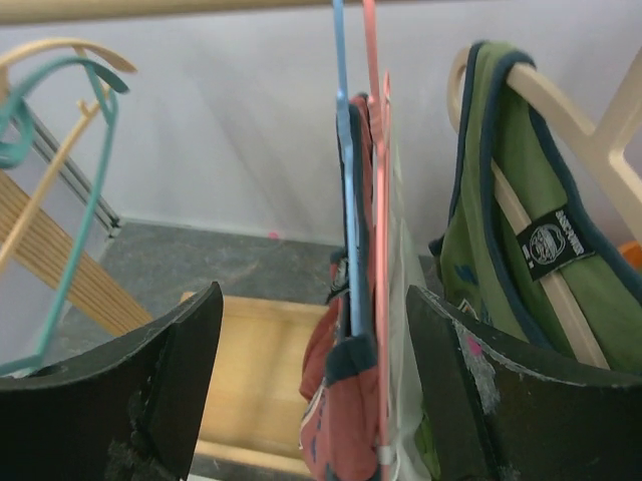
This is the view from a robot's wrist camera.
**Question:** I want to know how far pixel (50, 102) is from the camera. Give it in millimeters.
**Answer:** 668 mm

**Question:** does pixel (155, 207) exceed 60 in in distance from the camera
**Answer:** no

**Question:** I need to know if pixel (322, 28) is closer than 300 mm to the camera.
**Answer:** no

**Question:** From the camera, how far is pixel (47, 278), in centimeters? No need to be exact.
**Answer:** 38 cm

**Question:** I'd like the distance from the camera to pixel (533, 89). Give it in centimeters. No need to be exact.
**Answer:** 24 cm

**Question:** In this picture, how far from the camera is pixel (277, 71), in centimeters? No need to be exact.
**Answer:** 52 cm

